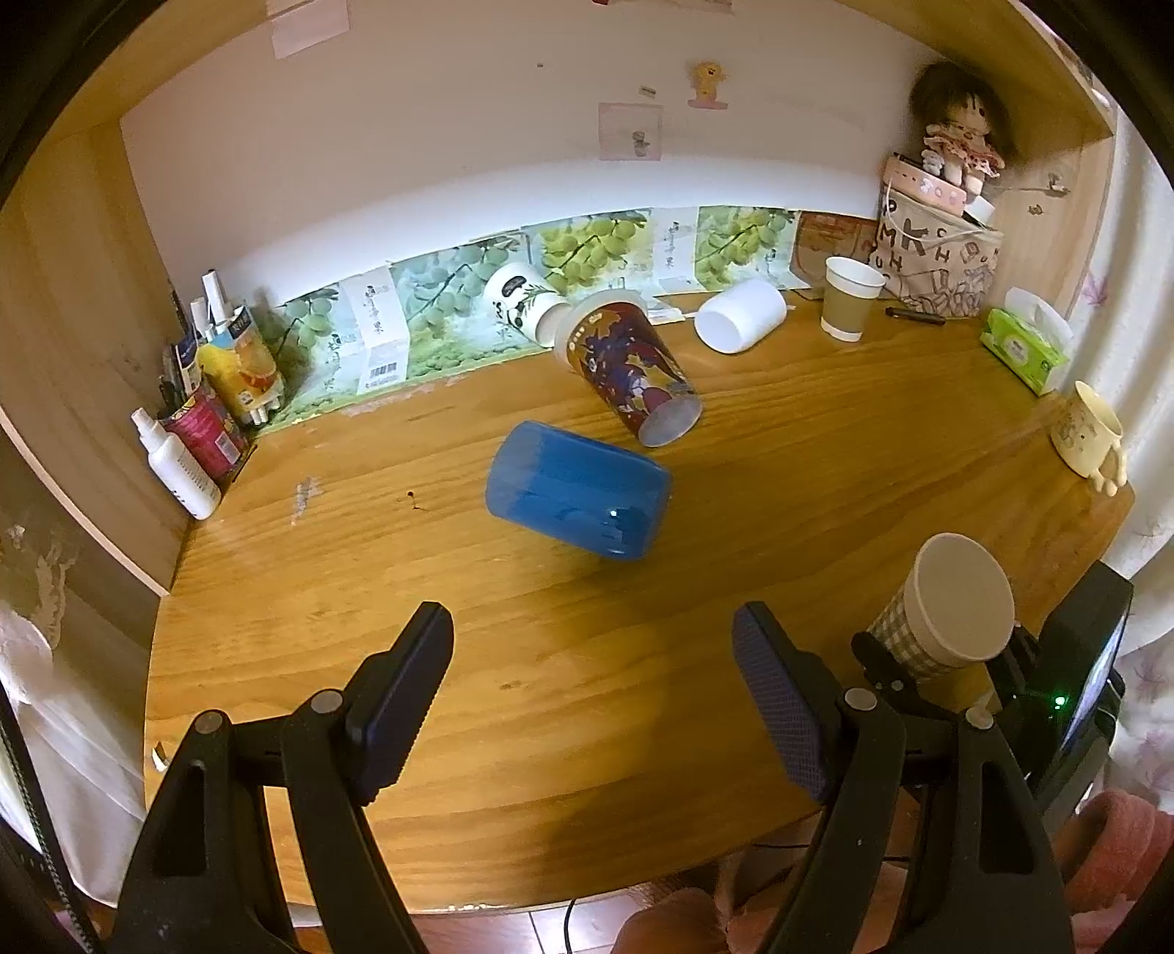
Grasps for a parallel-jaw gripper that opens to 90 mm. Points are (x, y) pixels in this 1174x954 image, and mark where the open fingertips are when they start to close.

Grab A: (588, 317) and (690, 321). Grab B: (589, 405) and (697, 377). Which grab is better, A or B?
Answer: B

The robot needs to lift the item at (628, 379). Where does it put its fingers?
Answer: [[575, 378], [674, 346]]

